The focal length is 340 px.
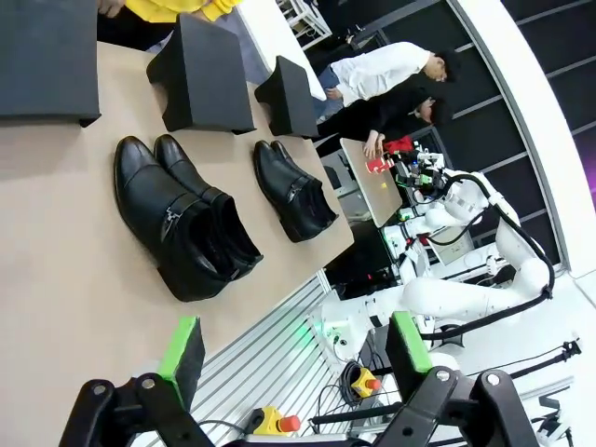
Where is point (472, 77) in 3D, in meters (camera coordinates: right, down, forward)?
(2.274, -1.959, 3.680)

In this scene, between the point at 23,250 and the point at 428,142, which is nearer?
the point at 23,250

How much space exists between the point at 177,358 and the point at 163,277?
0.385 m

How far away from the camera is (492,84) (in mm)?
3575

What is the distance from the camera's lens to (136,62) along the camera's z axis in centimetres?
55.7

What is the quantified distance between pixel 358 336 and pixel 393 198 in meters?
1.829

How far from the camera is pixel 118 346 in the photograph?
362 mm

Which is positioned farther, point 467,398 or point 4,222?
point 4,222

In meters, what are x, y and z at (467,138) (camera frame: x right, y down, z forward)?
(2.238, -1.186, 3.949)

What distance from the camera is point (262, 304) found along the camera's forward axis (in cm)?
63.8

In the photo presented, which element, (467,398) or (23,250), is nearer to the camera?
(467,398)

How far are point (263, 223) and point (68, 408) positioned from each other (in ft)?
1.801

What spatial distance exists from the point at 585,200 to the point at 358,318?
4.161 m

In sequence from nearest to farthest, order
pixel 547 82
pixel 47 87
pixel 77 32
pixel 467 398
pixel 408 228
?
pixel 467 398 < pixel 47 87 < pixel 77 32 < pixel 408 228 < pixel 547 82

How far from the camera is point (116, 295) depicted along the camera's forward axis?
388 mm

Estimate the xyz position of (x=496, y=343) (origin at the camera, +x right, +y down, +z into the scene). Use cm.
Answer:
(216.7, 124.5, 308.8)

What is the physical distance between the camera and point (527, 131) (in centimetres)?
341.1

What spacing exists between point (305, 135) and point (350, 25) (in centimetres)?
422.8

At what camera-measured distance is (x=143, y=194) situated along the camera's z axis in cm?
43.1

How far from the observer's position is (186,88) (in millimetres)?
550

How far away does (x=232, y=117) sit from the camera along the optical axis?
66.5 centimetres

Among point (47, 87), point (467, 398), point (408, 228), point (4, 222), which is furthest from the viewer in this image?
point (408, 228)

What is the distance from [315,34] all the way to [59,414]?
456.3 cm
